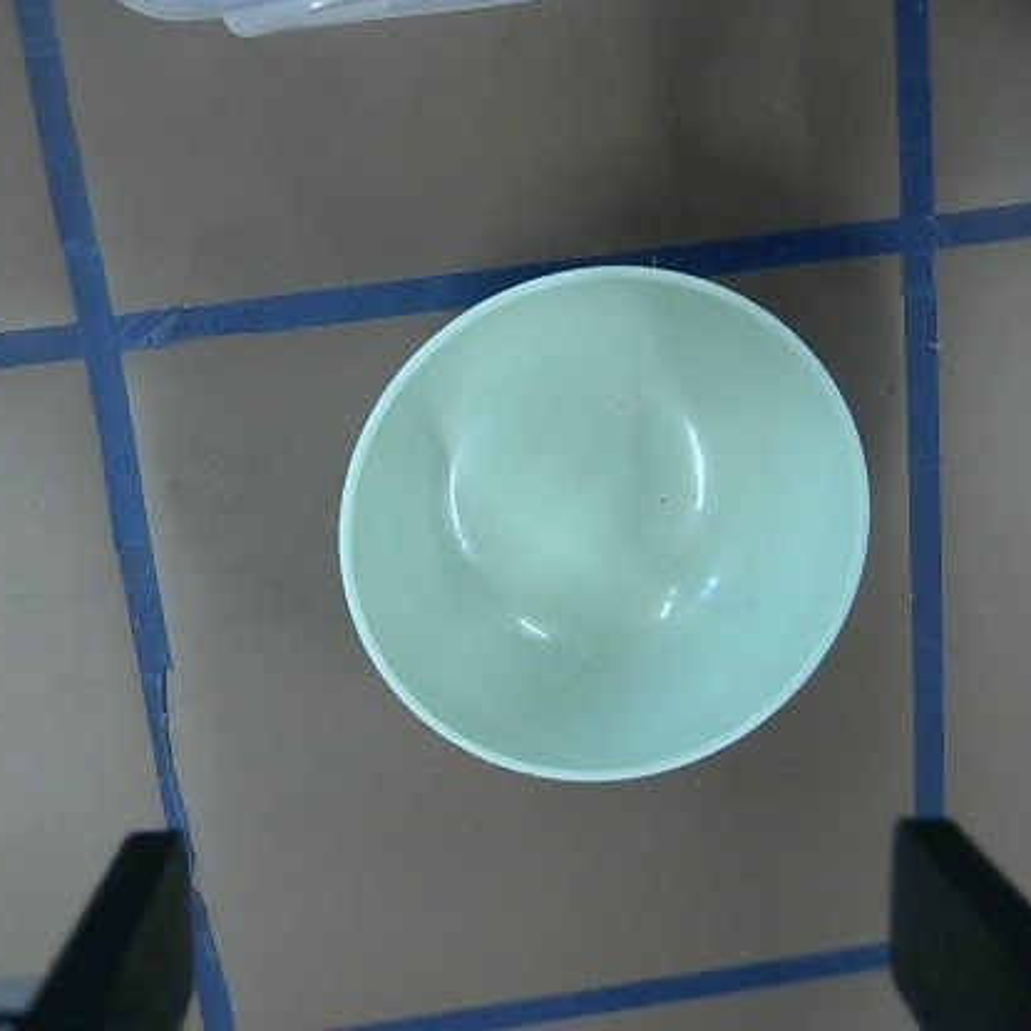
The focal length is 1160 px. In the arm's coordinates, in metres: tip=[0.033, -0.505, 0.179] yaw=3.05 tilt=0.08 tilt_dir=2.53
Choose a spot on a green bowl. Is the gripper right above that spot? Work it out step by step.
Green bowl: pixel (604, 522)
Where the gripper would land: (446, 545)
Gap right in the picture: about 0.048 m
Gap up in the picture: about 0.002 m
Picture right, in the arm's axes = (cos(yaw), sin(yaw)) = (cos(3.05), sin(3.05)) = (-0.996, 0.091)
Picture up, in the arm's axes = (-sin(yaw), cos(yaw)) = (-0.091, -0.996)
Move = gap right * picture right + gap up * picture up = 0.048 * (-0.996, 0.091) + 0.002 * (-0.091, -0.996) = (-0.048, 0.002) m
New position = tip + move = (0.033, -0.505) + (-0.048, 0.002) = (-0.015, -0.503) m
Distance to move = sqrt((-0.048)^2 + 0.002^2) = 0.048 m
Lined up (within 0.02 m)? 0.048 >= 0.02, so no
